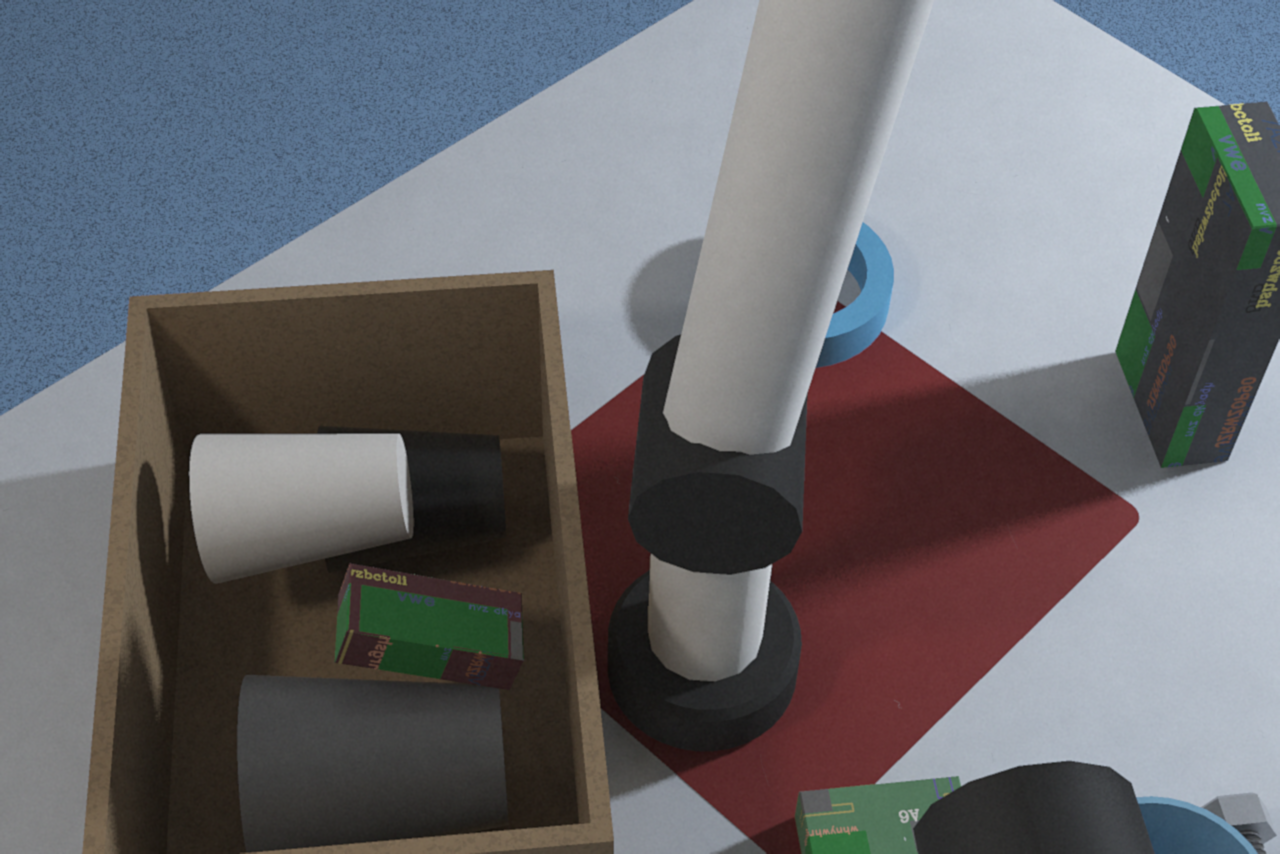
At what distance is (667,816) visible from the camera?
0.862 m

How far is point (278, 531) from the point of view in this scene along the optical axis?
0.831 m

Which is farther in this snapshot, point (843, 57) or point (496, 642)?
point (496, 642)

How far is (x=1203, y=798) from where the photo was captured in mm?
873

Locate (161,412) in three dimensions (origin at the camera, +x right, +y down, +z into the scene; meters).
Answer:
(-0.229, -0.007, 0.911)

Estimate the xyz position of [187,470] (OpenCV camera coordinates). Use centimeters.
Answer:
(-23.3, 2.2, 97.6)

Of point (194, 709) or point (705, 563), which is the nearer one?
point (705, 563)

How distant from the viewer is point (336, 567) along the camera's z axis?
2.983ft

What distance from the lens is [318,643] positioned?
0.913 meters

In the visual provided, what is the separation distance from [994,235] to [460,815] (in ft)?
1.614

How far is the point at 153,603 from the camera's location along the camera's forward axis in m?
0.854

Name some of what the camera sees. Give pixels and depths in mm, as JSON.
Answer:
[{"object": "box", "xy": [1208, 288], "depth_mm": 909}]

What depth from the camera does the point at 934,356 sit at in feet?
3.408

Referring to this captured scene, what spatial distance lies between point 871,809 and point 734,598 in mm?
115

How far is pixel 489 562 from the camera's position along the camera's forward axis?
0.944m

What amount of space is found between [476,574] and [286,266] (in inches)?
9.51

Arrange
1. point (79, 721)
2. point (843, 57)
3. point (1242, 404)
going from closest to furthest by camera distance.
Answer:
point (843, 57)
point (79, 721)
point (1242, 404)

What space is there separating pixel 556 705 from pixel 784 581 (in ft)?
0.437
